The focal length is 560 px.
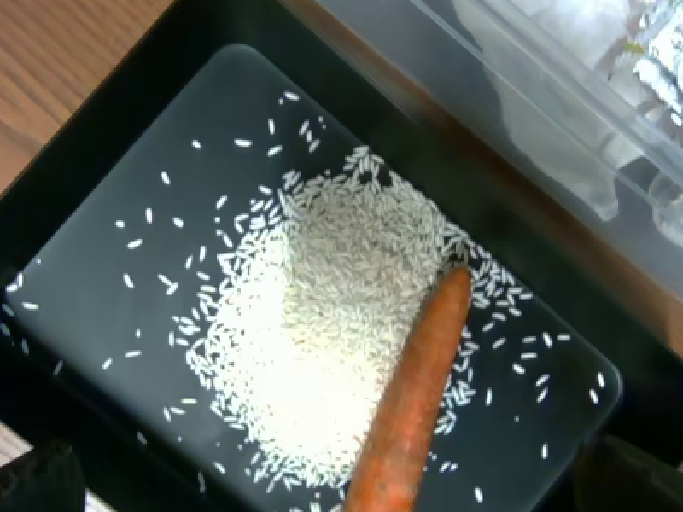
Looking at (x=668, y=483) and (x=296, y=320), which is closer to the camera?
(x=668, y=483)

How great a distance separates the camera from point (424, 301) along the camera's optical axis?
0.251 metres

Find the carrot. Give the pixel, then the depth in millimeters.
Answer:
(405, 424), 227 millimeters

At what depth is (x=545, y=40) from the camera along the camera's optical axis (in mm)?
165

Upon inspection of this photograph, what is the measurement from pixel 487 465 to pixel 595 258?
11.0 cm

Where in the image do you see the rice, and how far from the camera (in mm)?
(321, 333), 247 mm

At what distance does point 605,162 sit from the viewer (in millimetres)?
200

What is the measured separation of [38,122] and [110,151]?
0.125 feet

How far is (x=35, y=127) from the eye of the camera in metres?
0.238

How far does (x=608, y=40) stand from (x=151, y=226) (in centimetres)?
21.2

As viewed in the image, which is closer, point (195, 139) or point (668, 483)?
point (668, 483)

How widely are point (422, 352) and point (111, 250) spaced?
0.141m

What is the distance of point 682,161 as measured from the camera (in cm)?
16.9

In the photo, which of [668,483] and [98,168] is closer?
[668,483]

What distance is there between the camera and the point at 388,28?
0.226 metres

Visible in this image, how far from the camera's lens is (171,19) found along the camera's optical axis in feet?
0.690

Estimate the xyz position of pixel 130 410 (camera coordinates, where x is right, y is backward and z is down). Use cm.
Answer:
(-9.3, -23.9, 6.8)

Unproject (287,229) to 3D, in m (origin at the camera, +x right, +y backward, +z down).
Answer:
(-0.024, -0.247, -0.012)

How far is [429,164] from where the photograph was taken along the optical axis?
9.45 inches
